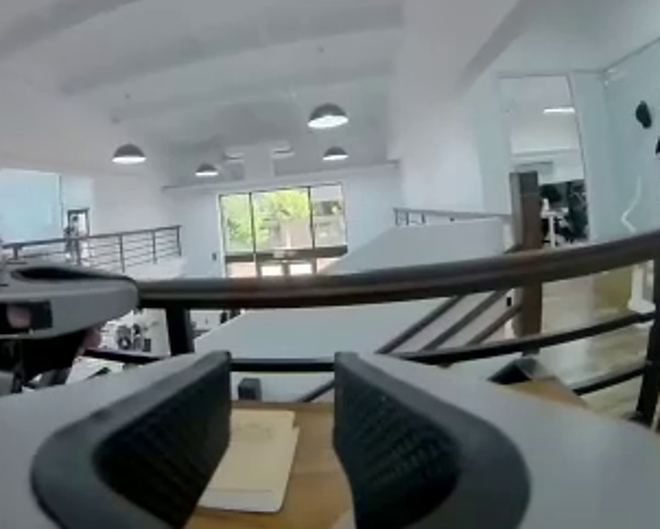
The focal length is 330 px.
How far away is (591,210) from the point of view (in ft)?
9.876

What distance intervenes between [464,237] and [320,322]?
114.0cm

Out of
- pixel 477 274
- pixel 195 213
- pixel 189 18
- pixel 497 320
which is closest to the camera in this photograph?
pixel 477 274

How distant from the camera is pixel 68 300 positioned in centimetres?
18.2

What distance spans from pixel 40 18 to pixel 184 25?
70.05 inches

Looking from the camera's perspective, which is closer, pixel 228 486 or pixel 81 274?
pixel 81 274

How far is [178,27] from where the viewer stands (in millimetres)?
3065

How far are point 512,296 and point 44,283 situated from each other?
8.264ft

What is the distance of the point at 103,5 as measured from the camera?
7.708 ft

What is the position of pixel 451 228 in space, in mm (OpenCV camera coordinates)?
(832, -225, 2234)

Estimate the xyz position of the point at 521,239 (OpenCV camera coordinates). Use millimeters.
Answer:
(1258, -122, 2077)

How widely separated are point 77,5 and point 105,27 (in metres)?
0.489

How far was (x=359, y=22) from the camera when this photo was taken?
3495mm

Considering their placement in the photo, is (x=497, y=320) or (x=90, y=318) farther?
(x=497, y=320)

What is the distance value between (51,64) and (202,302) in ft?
16.589

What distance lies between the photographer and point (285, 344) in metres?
2.361

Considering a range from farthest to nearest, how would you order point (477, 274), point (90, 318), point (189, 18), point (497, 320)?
1. point (189, 18)
2. point (497, 320)
3. point (477, 274)
4. point (90, 318)

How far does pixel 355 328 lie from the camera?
7.597 feet

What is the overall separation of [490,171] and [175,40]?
161.45 inches

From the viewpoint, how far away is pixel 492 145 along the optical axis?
9.598ft

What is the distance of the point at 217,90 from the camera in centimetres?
433.2

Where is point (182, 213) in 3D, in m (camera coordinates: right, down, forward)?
(-2.497, -0.806, 5.214)

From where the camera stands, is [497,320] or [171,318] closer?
[171,318]
